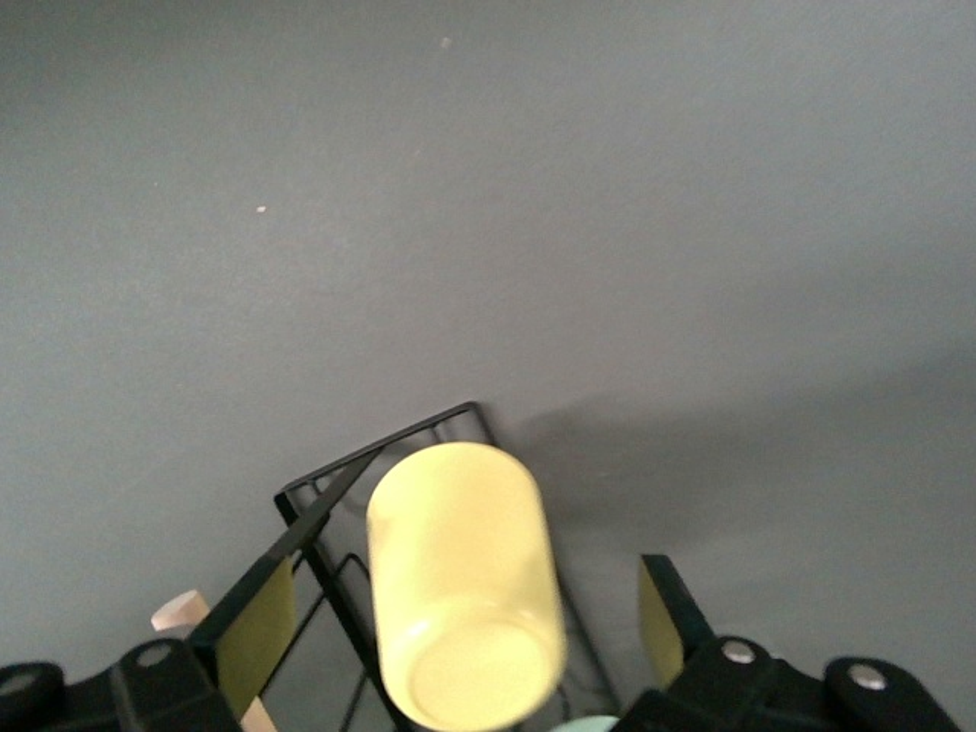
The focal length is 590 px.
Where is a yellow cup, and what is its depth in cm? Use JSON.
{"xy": [465, 593], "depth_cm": 17.7}
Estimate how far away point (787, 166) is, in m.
0.292
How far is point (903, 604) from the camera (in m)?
0.328
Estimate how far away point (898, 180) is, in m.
0.288
